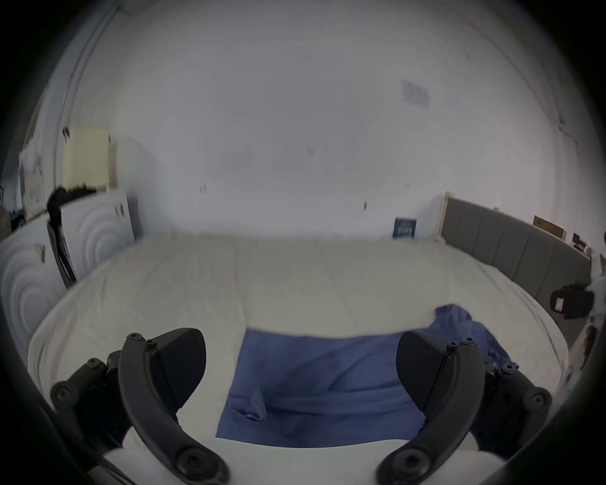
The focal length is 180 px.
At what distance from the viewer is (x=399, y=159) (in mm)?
907

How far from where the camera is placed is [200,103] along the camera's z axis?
2.401 feet

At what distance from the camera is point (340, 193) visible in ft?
3.215

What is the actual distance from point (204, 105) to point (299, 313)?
1.173 m

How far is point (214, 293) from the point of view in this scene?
0.469 m

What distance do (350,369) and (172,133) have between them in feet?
4.569

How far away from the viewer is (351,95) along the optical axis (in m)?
0.763

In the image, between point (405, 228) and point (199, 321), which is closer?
point (199, 321)

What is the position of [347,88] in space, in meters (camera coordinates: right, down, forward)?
(0.246, -0.869, 0.746)

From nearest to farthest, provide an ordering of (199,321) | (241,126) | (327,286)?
1. (199,321)
2. (327,286)
3. (241,126)

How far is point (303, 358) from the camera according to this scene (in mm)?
301

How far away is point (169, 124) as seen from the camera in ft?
2.497

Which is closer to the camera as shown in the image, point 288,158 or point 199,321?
point 199,321

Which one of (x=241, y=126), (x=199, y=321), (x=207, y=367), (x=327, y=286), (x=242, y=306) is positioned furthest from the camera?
(x=241, y=126)

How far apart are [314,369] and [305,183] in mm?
879

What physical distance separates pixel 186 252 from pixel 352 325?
727 millimetres

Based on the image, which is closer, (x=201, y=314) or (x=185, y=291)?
(x=201, y=314)

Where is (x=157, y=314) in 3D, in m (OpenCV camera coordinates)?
(-0.388, 0.189, 0.349)

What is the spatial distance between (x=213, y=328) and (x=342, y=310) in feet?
1.058

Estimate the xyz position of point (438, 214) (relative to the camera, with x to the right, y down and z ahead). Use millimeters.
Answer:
(955, -207, 1032)

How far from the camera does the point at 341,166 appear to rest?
0.925 meters

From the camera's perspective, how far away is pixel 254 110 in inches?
30.90

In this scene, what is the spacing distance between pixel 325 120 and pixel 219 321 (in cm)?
101.6
